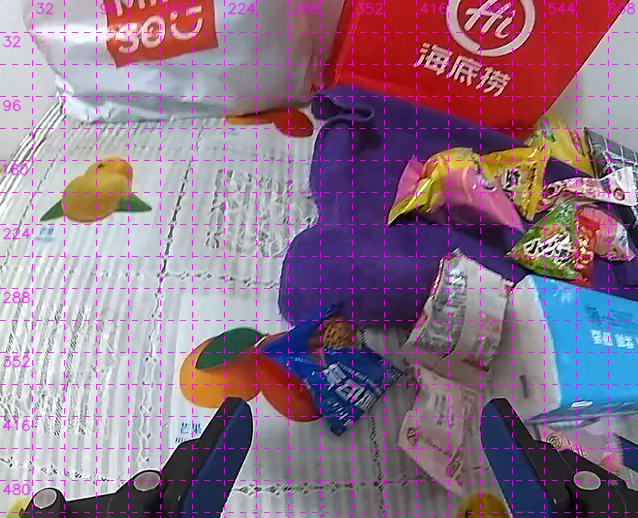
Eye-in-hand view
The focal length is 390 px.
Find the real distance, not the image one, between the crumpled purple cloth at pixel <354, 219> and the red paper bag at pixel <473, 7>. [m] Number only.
0.230
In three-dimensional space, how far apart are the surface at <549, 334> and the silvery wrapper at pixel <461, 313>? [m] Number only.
0.054
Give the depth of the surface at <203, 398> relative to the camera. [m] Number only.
0.182
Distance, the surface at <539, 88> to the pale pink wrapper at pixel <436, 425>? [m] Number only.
0.341
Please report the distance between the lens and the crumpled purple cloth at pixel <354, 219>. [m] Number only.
0.232
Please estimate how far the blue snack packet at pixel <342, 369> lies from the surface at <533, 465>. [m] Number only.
0.130
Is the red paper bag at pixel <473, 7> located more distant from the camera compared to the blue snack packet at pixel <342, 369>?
yes
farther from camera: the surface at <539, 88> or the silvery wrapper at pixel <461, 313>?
surface at <539, 88>
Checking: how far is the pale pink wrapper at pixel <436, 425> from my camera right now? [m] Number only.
0.175
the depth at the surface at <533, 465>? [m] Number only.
0.068
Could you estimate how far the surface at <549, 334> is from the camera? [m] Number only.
0.185
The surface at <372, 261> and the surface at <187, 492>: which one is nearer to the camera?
surface at <187, 492>
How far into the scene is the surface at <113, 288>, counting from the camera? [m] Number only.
0.207
